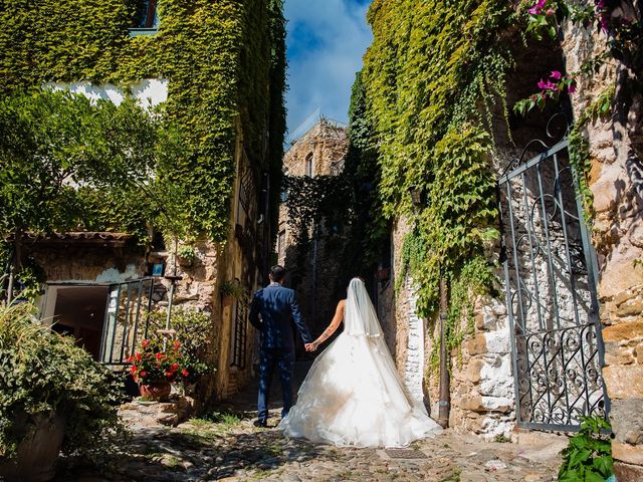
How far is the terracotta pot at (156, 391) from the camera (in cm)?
586.7
